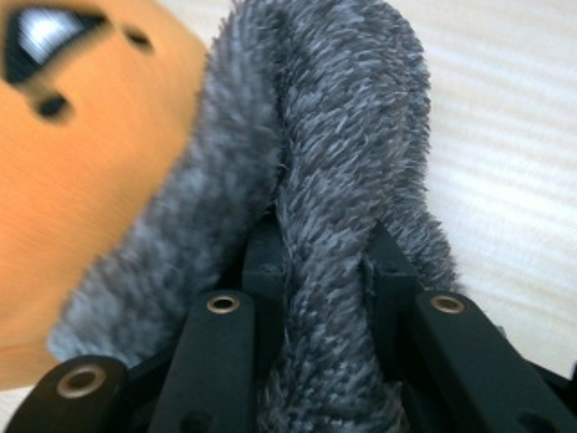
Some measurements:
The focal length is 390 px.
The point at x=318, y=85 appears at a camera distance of 3.8 inches.
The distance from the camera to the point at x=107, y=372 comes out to 2.4 inches.
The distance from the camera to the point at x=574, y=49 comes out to 7.7 inches.
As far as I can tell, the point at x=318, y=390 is 3.1 inches from the camera.
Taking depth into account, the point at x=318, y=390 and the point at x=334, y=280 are 0.9 inches apart.
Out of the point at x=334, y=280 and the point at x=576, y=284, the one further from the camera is the point at x=576, y=284.
